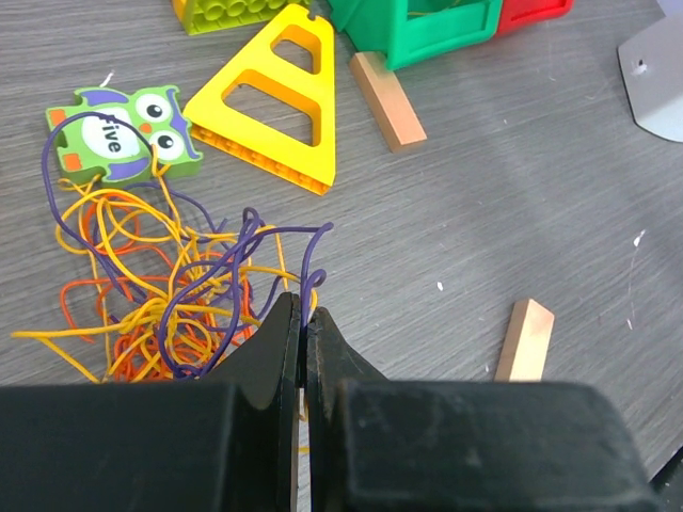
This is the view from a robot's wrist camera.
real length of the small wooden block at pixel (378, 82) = 78 mm
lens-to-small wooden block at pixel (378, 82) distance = 325 mm
